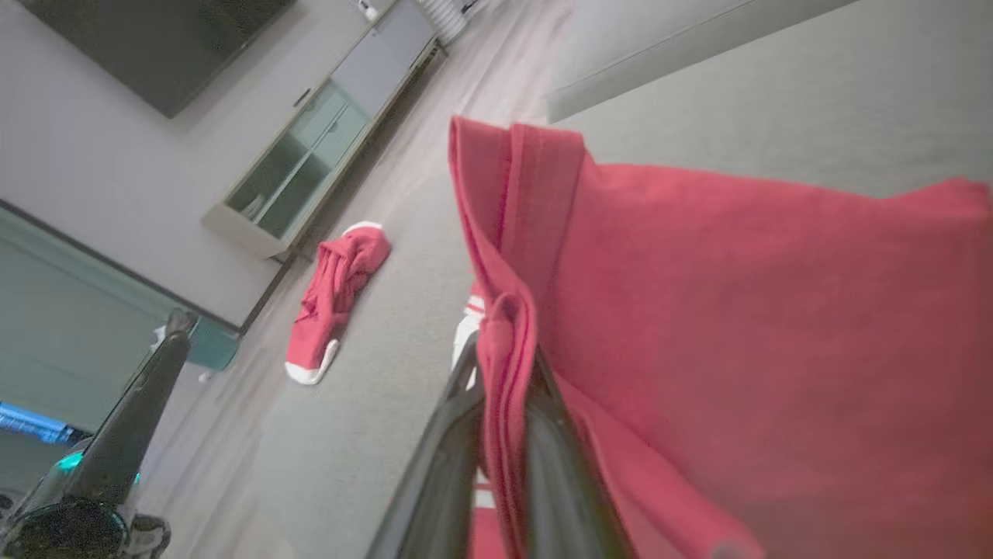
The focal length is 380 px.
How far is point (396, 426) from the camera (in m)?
0.300
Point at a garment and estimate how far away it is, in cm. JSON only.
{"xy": [350, 255], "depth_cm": 47.9}
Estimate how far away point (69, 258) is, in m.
1.685
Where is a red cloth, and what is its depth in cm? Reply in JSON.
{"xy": [756, 313], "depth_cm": 12.4}
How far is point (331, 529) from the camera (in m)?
0.303
